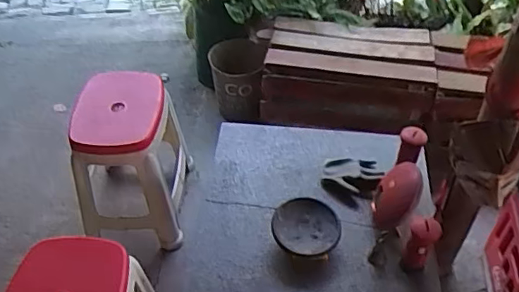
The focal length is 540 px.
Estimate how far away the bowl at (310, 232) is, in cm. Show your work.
Endpoints: (270, 228), (341, 228)
Actual size ≈ 16.7 cm
Apparent size = 341 - 270 = 71 px
Distance = focal length × actual size / apparent size = 540 × 16.7 / 71 = 127.0 cm
